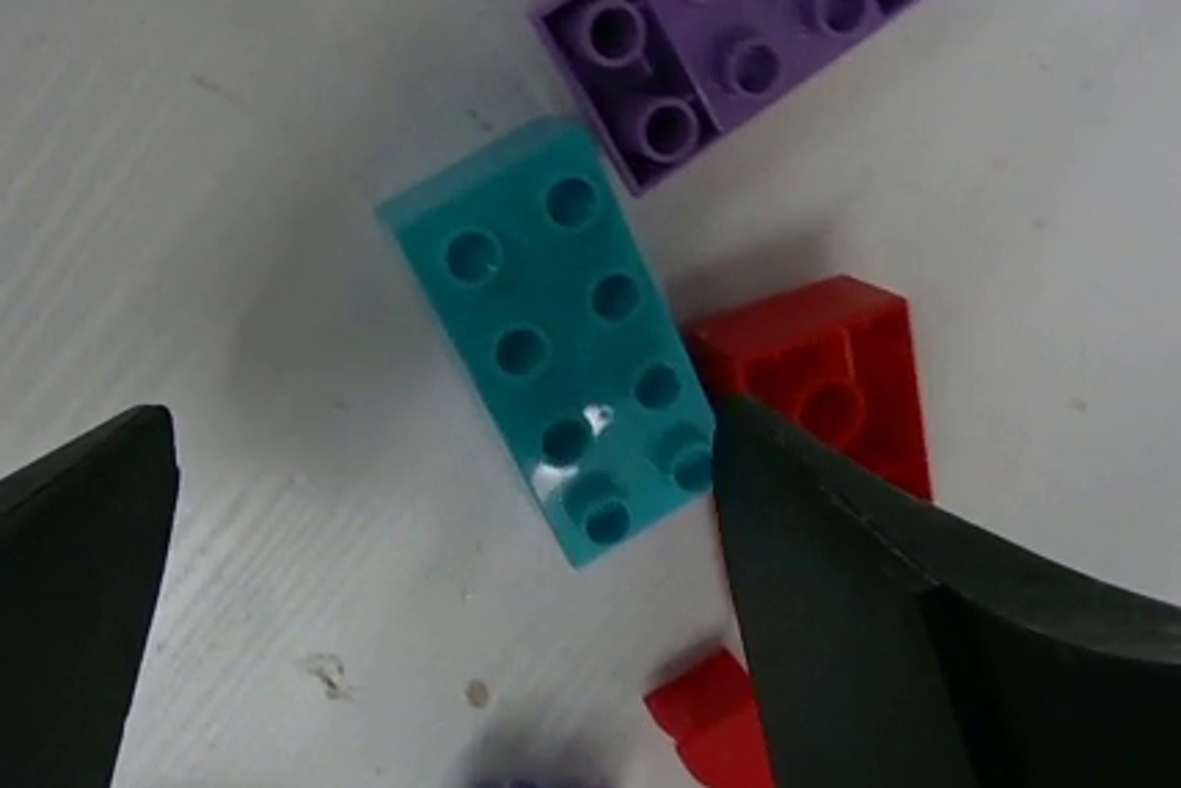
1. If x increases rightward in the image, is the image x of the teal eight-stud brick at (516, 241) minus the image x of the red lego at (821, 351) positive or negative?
negative
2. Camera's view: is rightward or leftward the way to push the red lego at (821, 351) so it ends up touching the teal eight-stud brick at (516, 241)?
leftward
